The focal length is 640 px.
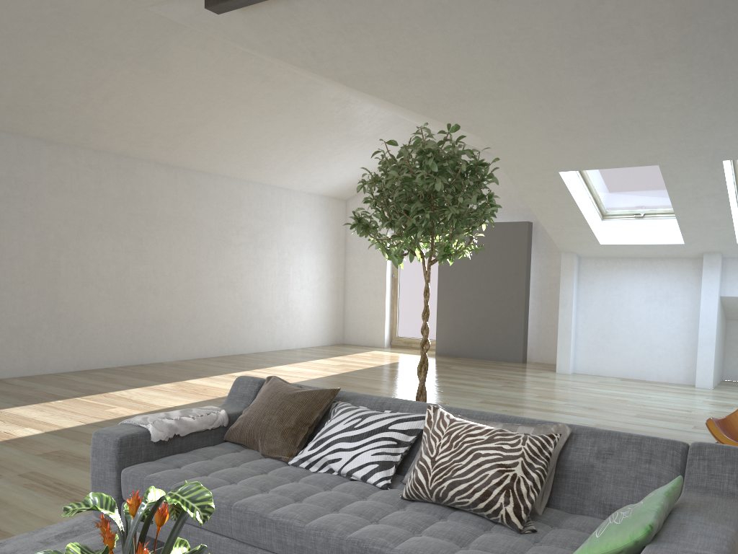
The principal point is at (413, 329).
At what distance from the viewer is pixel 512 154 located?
22.6ft

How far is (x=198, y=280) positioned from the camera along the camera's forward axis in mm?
9506

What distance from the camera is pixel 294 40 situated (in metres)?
5.87

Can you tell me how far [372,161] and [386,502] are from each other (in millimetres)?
9182

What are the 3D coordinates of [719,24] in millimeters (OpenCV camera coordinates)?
(2209, -2205, 4613)

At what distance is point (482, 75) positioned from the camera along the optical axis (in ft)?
18.9

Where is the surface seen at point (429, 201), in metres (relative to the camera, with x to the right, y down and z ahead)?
(0.08, -0.64, 3.21)

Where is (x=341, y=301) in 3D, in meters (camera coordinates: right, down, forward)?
(-1.38, -0.55, 12.40)

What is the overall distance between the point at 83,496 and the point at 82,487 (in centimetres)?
16

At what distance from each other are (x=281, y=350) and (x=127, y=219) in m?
3.42

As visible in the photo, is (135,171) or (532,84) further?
(135,171)

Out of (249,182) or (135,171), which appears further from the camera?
(249,182)

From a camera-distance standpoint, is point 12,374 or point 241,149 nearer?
point 12,374

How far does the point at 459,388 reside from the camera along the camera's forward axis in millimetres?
7551

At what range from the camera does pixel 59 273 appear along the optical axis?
776 cm

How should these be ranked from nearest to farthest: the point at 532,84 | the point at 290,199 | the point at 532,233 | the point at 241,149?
the point at 532,84 → the point at 241,149 → the point at 532,233 → the point at 290,199

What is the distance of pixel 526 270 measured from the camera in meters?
10.1

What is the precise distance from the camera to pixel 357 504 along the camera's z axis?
2.34m

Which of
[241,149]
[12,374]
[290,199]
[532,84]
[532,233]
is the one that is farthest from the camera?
[290,199]

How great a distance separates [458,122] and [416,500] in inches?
197

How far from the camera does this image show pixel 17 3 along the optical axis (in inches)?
215

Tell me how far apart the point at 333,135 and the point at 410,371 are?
3.70 m

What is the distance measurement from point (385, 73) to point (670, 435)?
13.7 feet
